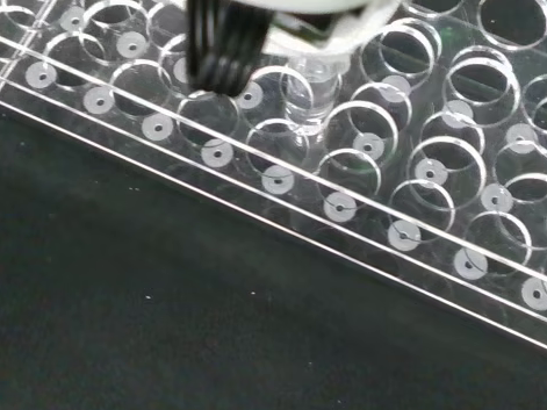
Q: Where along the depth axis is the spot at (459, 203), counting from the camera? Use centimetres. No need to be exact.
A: ~25 cm.
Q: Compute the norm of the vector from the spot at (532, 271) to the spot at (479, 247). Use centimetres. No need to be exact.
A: ~2 cm.
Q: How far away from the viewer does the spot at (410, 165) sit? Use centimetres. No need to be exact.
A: ~25 cm.
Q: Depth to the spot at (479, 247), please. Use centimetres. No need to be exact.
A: ~24 cm.
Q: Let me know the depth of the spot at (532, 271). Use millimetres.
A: ~241 mm.
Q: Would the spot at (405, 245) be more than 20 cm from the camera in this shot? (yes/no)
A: Yes.
